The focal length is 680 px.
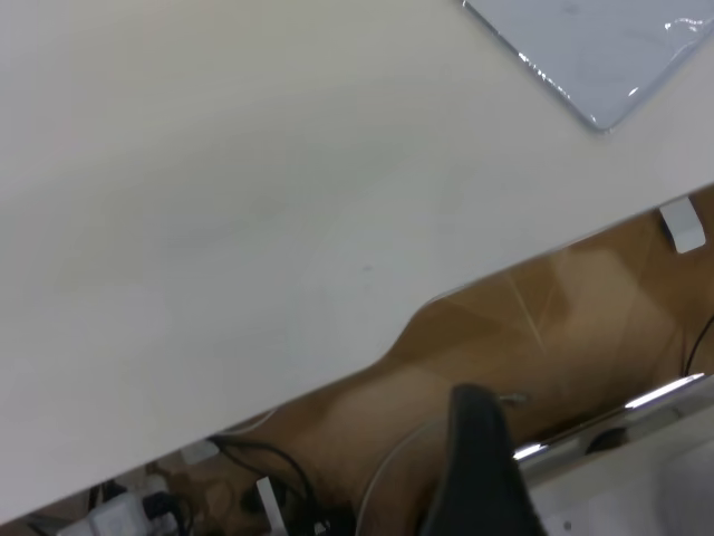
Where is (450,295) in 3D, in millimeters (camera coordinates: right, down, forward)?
(57, 13, 451)

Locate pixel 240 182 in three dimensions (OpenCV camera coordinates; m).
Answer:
(-0.083, -0.062, 0.456)

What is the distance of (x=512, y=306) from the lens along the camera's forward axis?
1297 millimetres

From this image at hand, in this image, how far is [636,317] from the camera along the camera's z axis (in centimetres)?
131.2

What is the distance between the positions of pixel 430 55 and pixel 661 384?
102.4cm

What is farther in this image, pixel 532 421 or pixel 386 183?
pixel 532 421

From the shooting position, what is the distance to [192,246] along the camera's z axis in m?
0.445

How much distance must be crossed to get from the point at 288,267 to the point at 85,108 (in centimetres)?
17.2

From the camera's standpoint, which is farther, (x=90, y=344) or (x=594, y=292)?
(x=594, y=292)

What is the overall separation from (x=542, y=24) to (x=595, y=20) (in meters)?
0.039

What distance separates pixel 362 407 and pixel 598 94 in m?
0.858

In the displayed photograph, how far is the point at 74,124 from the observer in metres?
0.456

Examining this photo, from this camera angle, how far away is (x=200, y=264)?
0.443 metres

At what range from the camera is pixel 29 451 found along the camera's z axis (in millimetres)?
413

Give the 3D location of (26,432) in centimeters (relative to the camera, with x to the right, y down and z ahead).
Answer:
(-20.3, 9.4, 41.5)

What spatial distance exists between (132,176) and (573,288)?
3.371 ft

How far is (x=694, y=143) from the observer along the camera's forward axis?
19.05 inches

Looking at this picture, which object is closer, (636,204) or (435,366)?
(636,204)

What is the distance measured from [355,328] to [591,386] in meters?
0.963

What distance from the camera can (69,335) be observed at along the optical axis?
428mm

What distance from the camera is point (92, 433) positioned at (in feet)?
1.369
